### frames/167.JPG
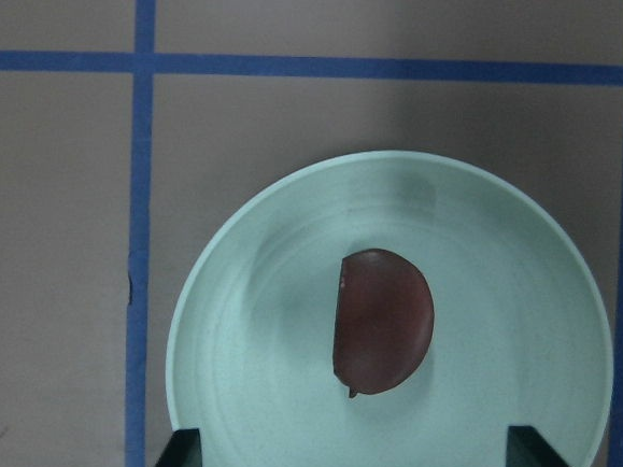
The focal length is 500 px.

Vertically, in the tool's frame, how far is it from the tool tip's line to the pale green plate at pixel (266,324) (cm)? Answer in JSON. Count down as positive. {"down_cm": -1.7}
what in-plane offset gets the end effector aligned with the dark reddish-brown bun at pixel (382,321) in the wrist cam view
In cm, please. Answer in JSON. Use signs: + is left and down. {"left_cm": -1.7, "down_cm": -2.7}
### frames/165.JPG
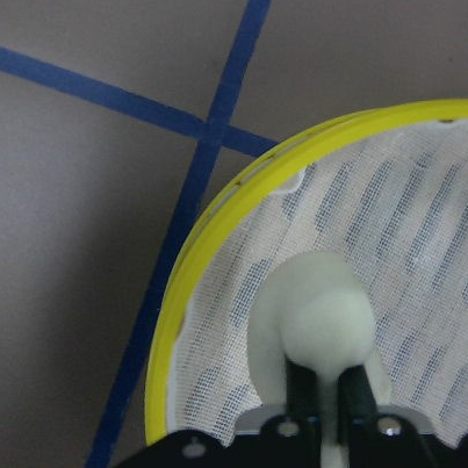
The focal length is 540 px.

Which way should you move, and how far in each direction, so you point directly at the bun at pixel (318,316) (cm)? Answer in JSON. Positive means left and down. {"left_cm": 0.2, "down_cm": -2.4}
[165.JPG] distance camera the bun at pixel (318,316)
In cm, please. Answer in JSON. {"estimate_cm": 14.9}
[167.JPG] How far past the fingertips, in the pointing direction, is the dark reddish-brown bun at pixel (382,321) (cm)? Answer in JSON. {"estimate_cm": 4.9}
